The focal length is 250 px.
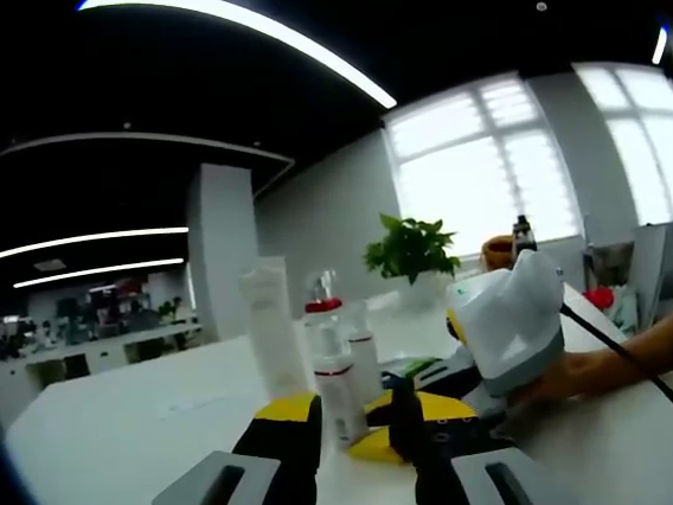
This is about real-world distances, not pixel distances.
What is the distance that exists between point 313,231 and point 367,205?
841 millimetres

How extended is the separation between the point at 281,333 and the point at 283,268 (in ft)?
0.224

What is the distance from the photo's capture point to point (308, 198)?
3.242 metres

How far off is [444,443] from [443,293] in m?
0.847

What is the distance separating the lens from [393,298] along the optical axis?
53.51 inches

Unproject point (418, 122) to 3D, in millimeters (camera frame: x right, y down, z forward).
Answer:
(829, -1402, 2312)

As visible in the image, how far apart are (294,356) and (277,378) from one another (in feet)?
0.098

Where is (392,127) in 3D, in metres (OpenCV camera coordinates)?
(0.588, -1.407, 2.503)

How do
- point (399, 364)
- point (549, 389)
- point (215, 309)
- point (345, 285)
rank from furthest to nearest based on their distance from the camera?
point (345, 285) > point (215, 309) > point (399, 364) > point (549, 389)

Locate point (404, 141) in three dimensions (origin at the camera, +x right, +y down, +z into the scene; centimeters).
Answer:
(69.1, -119.4, 242.0)

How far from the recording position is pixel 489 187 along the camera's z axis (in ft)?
6.247

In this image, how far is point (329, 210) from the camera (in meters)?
2.997

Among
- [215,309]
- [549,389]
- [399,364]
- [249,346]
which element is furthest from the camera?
[215,309]

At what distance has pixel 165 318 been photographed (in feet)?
12.708

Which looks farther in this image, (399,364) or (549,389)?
(399,364)

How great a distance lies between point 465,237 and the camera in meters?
2.075

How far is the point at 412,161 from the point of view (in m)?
2.375

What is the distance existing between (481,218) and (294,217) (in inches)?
92.83

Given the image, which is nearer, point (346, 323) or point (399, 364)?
point (346, 323)

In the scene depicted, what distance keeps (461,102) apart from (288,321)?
272.1 cm

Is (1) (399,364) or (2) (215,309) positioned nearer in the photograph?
(1) (399,364)

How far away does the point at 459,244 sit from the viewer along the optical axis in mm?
2111

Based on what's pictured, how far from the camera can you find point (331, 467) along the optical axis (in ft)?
0.487
